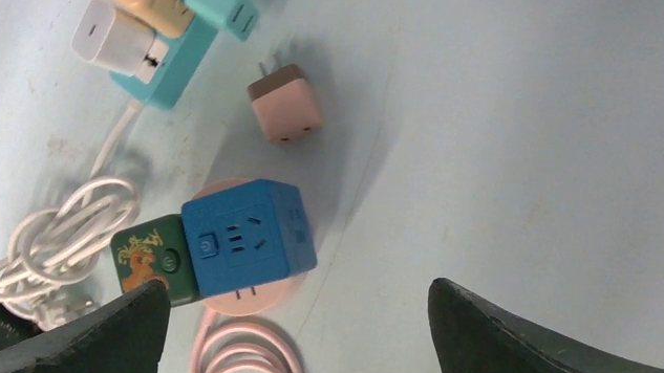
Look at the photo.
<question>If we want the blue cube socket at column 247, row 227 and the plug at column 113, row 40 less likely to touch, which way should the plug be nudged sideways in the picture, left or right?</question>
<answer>left</answer>
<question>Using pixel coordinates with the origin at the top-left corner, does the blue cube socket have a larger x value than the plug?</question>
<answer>yes</answer>
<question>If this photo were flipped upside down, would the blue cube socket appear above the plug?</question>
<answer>yes</answer>
